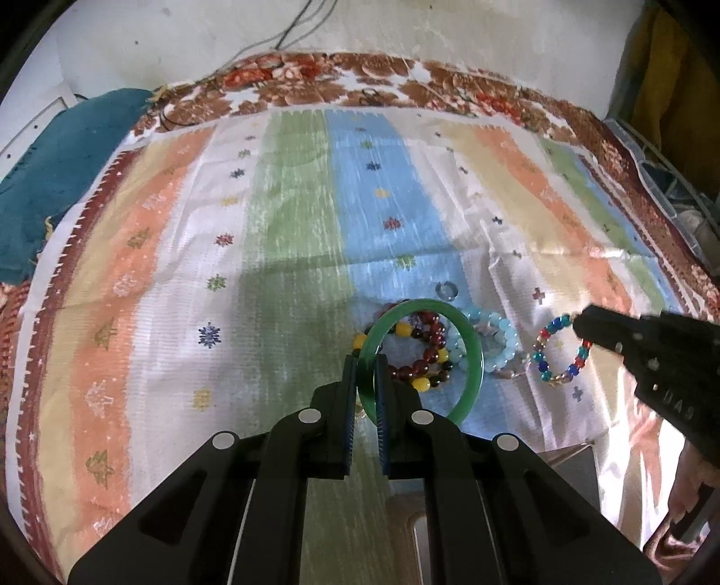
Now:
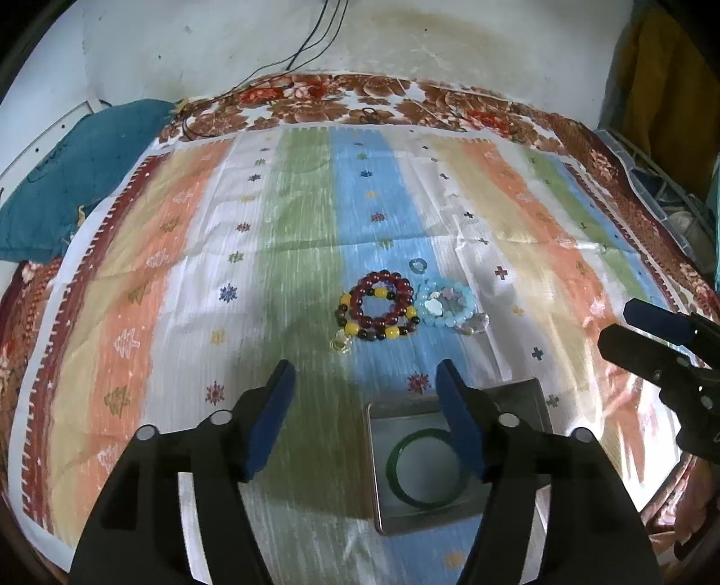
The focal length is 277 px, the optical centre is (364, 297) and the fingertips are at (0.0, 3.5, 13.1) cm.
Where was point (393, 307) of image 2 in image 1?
[421, 350]
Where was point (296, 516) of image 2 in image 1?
out of view
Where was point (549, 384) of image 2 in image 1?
[587, 427]
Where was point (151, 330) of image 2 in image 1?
[123, 384]
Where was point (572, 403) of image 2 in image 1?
[605, 444]
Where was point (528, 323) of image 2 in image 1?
[568, 357]
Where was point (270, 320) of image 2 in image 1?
[265, 373]
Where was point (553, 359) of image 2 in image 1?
[592, 399]
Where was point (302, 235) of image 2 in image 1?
[298, 250]
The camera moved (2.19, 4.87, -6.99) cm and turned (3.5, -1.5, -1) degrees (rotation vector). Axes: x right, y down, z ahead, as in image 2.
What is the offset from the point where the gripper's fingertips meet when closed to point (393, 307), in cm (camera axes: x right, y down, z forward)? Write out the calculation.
Match in image 1: (421, 350)
Lens distortion: small
With the camera's turn undone = (421, 350) rotated by (-3.5, 1.5, 1) degrees = (428, 369)
Parallax in y = 369 - 307 = 62 px
Pixels from centre = 369 - 297 = 72 px
Depth = (focal length × move down - pixels from centre × move ahead) / parallax = (277 × 4.87 - 72 × (-6.99)) / 62 = (1348.99 - (-503.28)) / 62 = 1852.27 / 62 = 29.9 cm
Right of the camera = (x - centre x) × depth / focal length = (393 - 364) × 29.9 / 277 = 3.1 cm
Down from the camera = (y - centre y) × depth / focal length = (307 - 297) × 29.9 / 277 = 1.1 cm
From the fingertips = (right, down, depth) - fingertips = (3.1, 1.1, 29.9) - (0.0, 3.5, 13.1) = (3.1, -2.4, 16.8) cm
Between the fingers? no
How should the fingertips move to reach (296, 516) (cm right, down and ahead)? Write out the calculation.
Match in image 1: out of view, so can't triangulate
Depth by eye ≈ 16.0 cm
Right of the camera ≈ -5.3 cm
Down from the camera ≈ 17.0 cm
From the fingertips = (right, down, depth) - fingertips = (-5.3, 17.0, 16.0) - (0.0, 3.5, 13.1) = (-5.3, 13.5, 2.9) cm
Between the fingers? no
